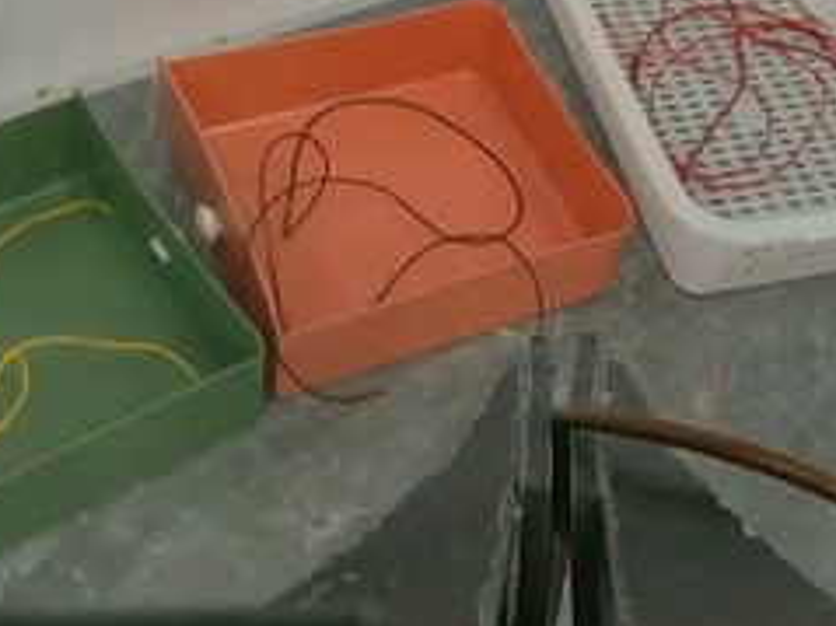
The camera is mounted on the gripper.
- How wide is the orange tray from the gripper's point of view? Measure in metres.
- 0.209 m.
